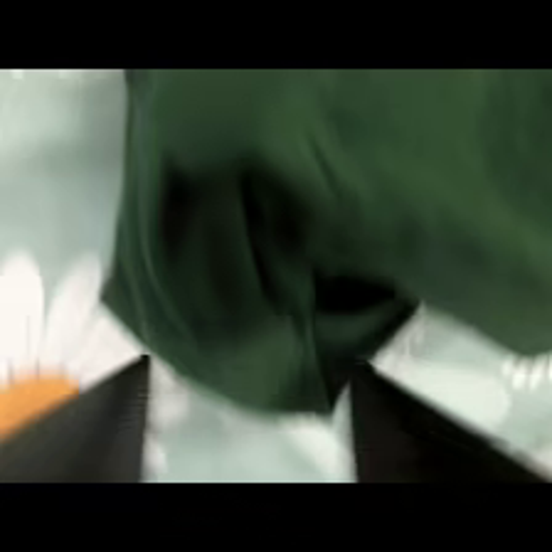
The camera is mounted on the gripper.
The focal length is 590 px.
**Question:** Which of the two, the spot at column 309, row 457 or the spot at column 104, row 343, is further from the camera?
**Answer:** The spot at column 309, row 457

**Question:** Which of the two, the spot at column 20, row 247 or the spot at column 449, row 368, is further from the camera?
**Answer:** The spot at column 449, row 368

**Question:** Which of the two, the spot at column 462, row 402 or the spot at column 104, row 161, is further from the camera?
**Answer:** The spot at column 462, row 402

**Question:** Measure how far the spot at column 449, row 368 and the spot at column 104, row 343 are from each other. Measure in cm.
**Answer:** 20.3 centimetres

